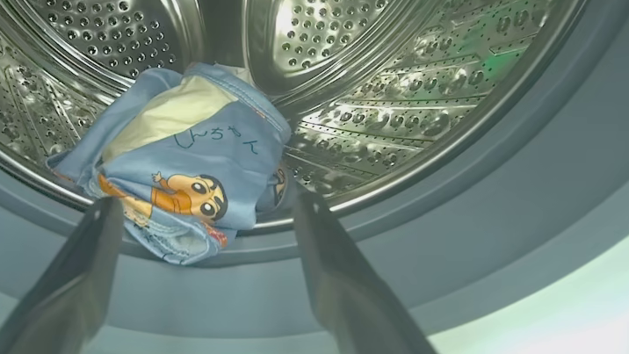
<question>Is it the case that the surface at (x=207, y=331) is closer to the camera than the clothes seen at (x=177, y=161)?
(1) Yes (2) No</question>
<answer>(1) Yes</answer>
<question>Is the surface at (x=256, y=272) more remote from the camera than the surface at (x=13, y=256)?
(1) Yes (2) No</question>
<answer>(1) Yes</answer>
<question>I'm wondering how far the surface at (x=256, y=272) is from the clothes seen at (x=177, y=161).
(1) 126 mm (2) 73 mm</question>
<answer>(2) 73 mm</answer>
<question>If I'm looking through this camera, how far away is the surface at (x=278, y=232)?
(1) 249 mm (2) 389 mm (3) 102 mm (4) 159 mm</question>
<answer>(1) 249 mm</answer>
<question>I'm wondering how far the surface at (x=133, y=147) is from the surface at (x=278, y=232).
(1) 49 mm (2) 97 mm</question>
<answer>(2) 97 mm</answer>
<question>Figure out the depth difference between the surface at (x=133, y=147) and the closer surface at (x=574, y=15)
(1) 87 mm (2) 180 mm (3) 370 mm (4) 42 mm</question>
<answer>(4) 42 mm</answer>
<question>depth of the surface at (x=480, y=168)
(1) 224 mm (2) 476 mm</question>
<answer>(1) 224 mm</answer>
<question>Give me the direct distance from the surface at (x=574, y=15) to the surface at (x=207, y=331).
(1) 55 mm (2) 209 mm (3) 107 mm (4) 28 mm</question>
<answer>(2) 209 mm</answer>
